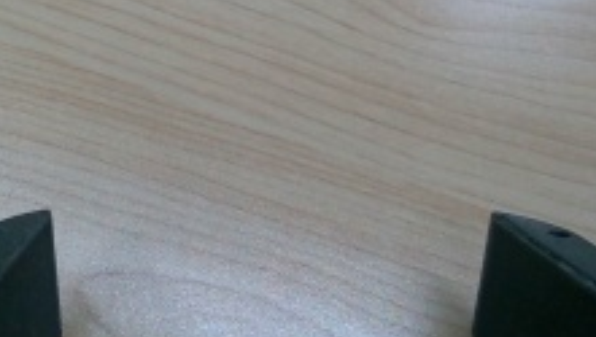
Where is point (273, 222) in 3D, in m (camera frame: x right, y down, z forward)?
(-0.005, 0.011, 0.119)

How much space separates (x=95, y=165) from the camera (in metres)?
0.121

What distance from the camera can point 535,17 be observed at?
0.523 feet

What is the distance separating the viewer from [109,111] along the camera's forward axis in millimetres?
129

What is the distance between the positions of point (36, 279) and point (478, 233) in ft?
0.283

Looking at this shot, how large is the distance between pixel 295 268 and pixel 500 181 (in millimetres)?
49

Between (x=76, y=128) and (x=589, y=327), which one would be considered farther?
(x=76, y=128)

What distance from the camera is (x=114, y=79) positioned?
5.26 inches

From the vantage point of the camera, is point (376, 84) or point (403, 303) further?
point (376, 84)

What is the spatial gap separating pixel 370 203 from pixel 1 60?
0.091 meters

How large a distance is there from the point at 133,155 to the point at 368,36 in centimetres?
6.5

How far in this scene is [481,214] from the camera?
0.415 ft

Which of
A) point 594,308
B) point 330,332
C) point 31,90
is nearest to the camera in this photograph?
point 594,308

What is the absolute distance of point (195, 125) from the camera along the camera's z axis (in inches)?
5.10

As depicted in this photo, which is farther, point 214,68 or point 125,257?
point 214,68

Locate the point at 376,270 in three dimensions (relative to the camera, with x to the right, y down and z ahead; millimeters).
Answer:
(15, 20, 116)

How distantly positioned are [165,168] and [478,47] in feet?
0.270

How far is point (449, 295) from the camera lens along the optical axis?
115 mm

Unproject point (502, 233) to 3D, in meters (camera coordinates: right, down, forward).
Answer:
(0.029, 0.010, 0.089)

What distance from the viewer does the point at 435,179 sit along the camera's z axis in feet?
0.425

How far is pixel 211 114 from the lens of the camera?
132mm

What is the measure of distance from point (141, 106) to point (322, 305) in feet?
0.196

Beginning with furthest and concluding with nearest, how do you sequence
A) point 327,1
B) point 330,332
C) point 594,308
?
point 327,1
point 330,332
point 594,308
